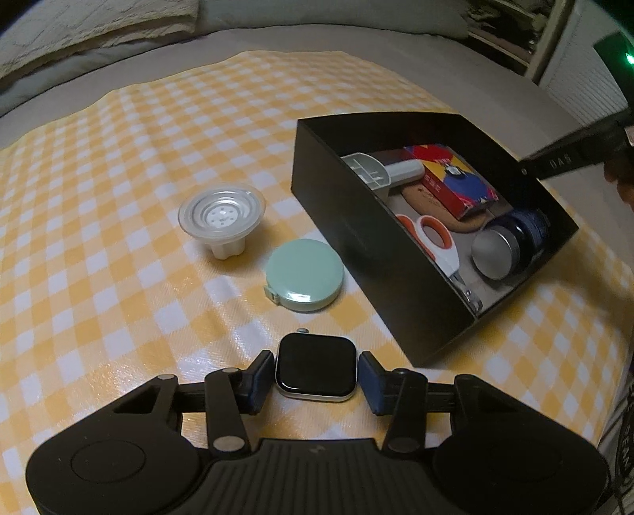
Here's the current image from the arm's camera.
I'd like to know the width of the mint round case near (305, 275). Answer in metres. 0.05 meters
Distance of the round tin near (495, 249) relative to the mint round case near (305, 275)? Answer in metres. 0.14 meters
